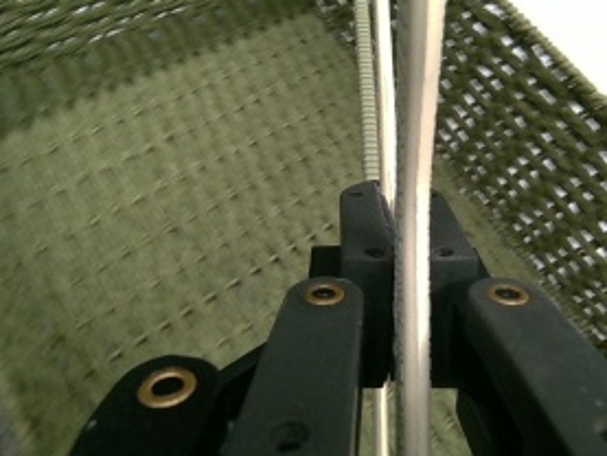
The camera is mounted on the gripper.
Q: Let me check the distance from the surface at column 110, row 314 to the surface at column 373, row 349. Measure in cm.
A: 20.6cm.
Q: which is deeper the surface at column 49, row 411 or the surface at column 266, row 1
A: The surface at column 266, row 1.
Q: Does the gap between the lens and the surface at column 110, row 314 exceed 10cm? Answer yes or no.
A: Yes.
